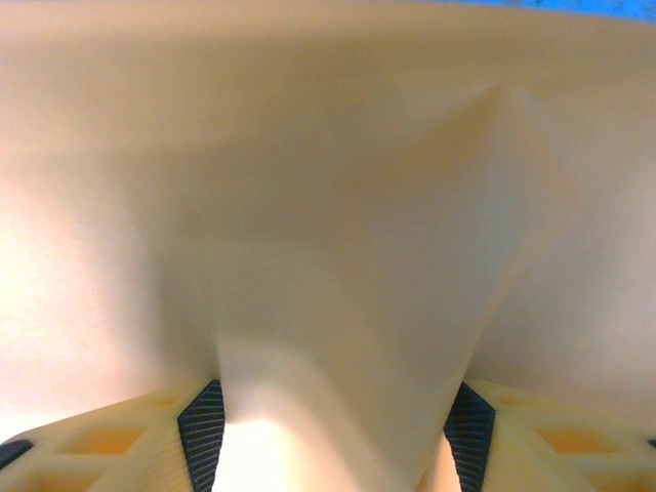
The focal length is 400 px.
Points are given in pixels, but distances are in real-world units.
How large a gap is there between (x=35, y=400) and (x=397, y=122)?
104 mm

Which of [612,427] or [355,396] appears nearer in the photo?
[612,427]

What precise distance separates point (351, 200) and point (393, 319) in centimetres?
2.8

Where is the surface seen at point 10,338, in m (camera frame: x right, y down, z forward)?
(-0.072, 0.020, 0.089)

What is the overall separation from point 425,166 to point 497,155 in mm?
13

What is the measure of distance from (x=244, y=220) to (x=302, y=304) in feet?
0.071

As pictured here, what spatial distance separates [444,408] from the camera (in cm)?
9.4

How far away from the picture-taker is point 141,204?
79 mm

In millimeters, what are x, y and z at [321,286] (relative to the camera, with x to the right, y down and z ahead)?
(-2, 8, 85)

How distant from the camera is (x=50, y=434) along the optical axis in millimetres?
65

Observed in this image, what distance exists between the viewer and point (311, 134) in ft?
0.244

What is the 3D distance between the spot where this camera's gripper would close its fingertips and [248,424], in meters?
0.023

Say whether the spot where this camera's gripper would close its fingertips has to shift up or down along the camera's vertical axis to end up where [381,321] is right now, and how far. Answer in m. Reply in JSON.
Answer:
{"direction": "up", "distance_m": 0.019}

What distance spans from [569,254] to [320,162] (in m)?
0.054

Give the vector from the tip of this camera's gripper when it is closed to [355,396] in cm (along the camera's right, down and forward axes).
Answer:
(0.5, 0.0, 0.1)

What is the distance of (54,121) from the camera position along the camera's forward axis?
2.90 inches

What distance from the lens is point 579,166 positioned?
0.075 m

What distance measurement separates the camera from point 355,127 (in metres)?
0.074

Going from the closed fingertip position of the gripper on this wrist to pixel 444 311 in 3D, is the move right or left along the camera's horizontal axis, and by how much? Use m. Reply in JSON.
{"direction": "right", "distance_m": 0.023}

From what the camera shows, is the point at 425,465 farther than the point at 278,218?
Yes

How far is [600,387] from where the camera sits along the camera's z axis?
92 millimetres

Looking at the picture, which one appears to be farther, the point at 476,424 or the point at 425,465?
the point at 425,465

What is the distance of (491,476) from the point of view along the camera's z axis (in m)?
0.069

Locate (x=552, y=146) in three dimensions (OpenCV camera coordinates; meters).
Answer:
(0.042, -0.019, 0.074)
